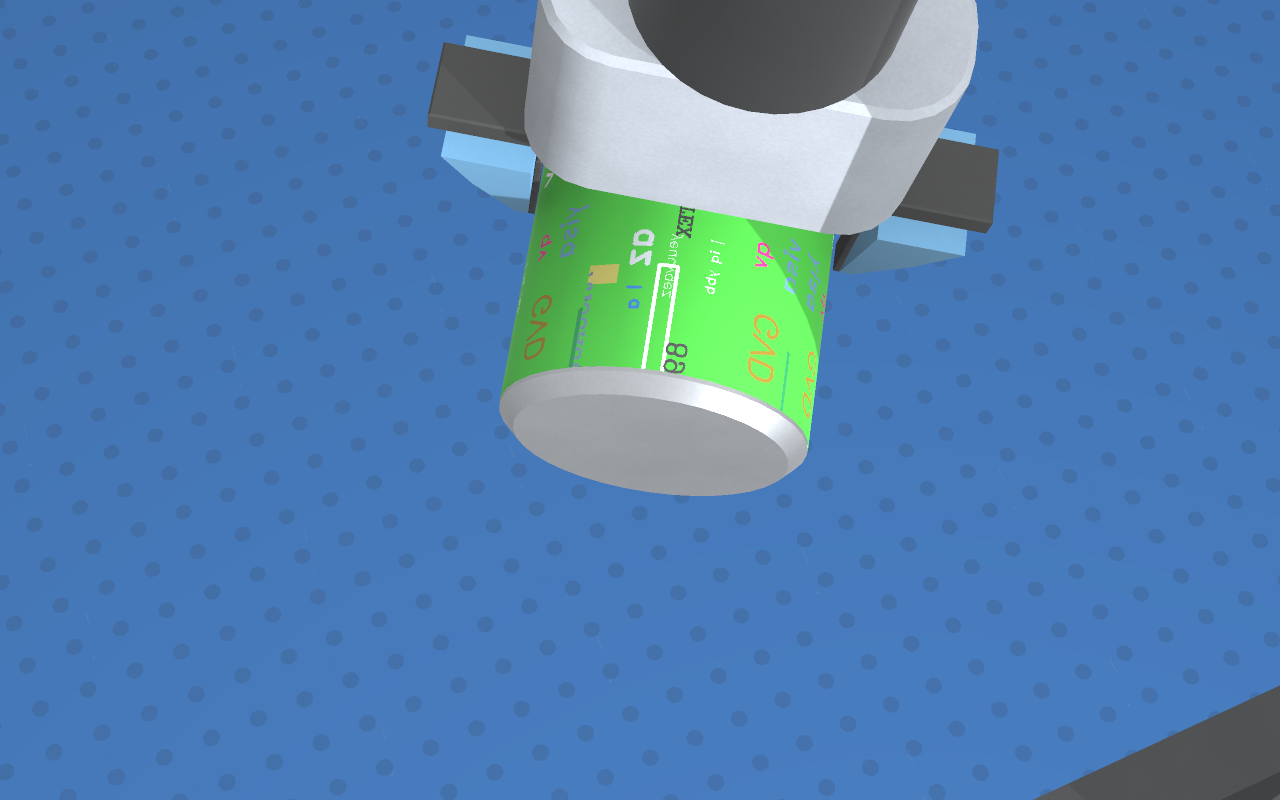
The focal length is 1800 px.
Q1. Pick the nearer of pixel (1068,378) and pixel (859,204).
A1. Pixel (859,204)

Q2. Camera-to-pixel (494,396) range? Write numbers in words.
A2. Five feet

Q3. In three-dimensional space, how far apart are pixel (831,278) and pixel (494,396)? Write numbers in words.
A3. One foot

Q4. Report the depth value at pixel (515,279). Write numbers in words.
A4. Five feet

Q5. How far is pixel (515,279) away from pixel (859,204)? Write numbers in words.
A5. Four feet

